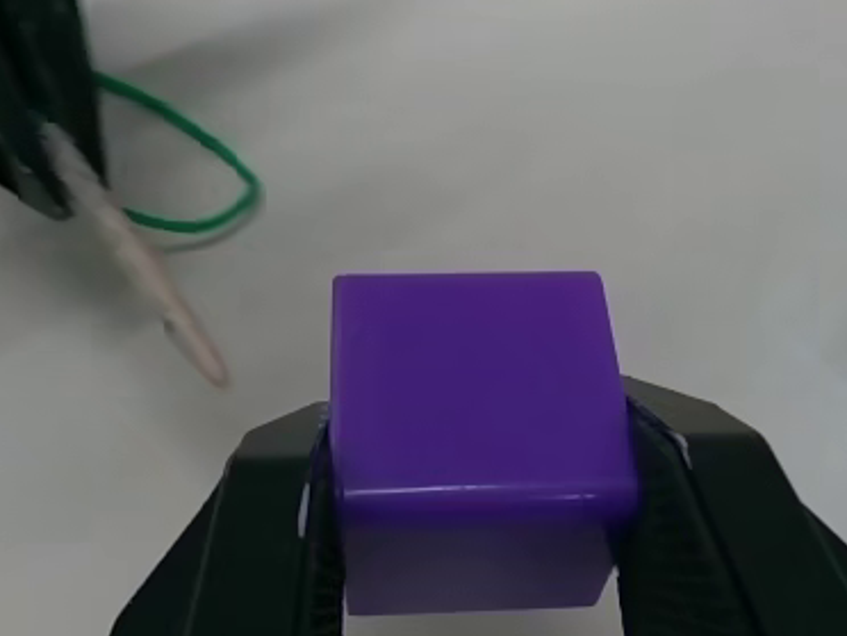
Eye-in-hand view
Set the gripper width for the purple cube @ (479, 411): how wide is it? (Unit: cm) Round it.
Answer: 3 centimeters
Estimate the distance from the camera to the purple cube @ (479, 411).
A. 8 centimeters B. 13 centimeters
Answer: A
